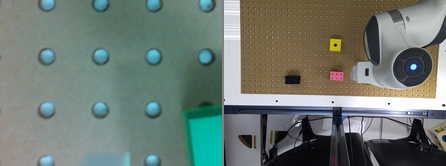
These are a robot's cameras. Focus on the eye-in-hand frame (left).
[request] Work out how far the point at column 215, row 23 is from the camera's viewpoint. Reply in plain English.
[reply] The picture puts the point at column 215, row 23 at a depth of 205mm.
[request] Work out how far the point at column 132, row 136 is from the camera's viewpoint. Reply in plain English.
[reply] The picture puts the point at column 132, row 136 at a depth of 213mm.
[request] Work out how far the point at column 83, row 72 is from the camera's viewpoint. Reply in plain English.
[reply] The picture puts the point at column 83, row 72 at a depth of 211mm.
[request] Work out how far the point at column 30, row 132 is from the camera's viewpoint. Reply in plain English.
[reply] The picture puts the point at column 30, row 132 at a depth of 216mm.
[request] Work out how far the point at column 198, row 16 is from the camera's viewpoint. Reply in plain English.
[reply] The picture puts the point at column 198, row 16 at a depth of 206mm.
